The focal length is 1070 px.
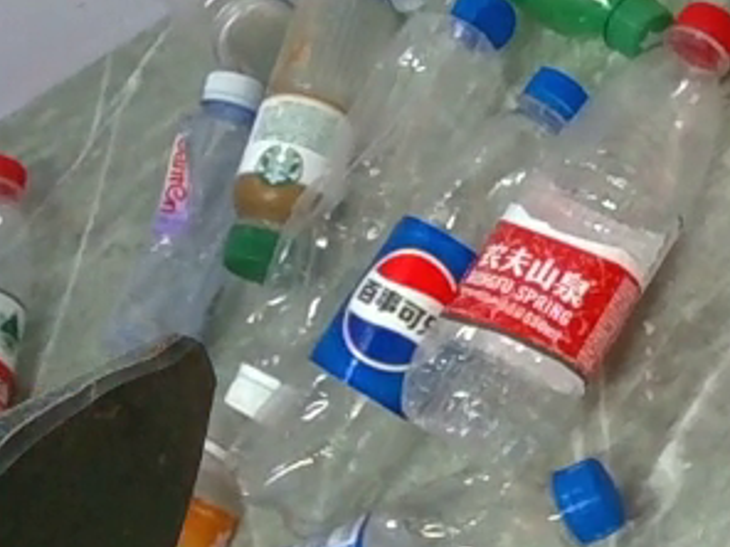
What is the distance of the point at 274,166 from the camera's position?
55.2 cm

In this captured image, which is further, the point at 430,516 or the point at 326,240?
the point at 326,240

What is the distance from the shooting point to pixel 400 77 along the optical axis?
0.55m

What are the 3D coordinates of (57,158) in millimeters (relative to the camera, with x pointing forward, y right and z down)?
(753, -199, -78)

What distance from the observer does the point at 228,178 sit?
600mm

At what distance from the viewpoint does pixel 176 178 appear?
2.045 ft

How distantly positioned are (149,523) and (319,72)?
461mm

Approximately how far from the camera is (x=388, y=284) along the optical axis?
0.47m

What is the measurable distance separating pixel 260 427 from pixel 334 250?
0.09m

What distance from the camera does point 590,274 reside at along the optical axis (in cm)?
41.2

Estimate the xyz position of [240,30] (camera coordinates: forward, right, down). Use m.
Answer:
(0.617, -0.067, -0.138)

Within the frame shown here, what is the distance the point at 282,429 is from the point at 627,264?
183mm

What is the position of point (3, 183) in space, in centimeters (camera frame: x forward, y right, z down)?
(71.1, -22.0, -5.7)

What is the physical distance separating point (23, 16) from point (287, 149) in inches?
11.87

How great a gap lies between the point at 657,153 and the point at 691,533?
162mm

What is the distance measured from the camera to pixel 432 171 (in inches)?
20.59

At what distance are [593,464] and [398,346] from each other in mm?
98

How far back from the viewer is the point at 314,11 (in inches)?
23.51

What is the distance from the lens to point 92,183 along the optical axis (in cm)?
71.8
